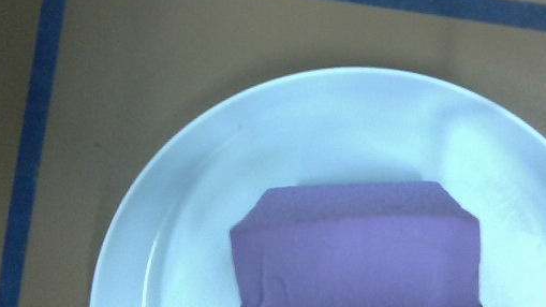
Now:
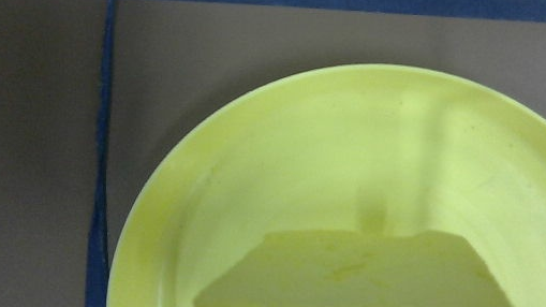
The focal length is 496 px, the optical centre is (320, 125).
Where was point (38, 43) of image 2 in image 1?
out of view
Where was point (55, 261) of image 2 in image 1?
out of view
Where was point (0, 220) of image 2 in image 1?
out of view
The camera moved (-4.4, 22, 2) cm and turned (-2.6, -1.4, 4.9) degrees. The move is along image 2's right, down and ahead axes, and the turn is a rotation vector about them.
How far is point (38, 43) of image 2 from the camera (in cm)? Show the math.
In image 1: out of view, so can't triangulate
Estimated depth ≈ 20.0 cm
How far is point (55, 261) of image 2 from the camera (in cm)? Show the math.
In image 1: out of view, so can't triangulate
Estimated depth ≈ 20.6 cm
